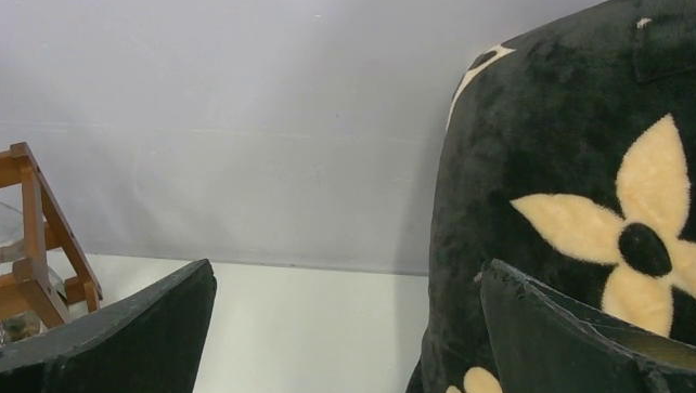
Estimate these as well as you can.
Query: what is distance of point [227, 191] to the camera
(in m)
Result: 0.692 m
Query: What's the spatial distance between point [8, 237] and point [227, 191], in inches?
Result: 10.8 in
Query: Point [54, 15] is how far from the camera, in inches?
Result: 21.5 in
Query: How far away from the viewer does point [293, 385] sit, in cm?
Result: 60.1 cm
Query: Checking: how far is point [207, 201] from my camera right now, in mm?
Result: 708 mm
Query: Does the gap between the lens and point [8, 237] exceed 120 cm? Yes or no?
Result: no
